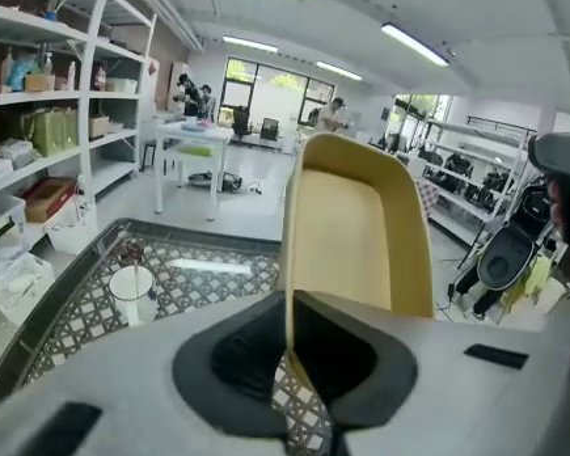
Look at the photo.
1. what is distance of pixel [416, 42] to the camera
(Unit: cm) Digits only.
155.7
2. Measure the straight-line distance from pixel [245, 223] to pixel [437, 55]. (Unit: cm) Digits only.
332.2
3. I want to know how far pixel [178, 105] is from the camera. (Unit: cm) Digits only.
387.0
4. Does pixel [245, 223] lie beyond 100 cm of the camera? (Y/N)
Y
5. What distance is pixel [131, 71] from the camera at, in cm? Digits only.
153.8
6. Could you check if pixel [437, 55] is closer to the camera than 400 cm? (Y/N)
Y
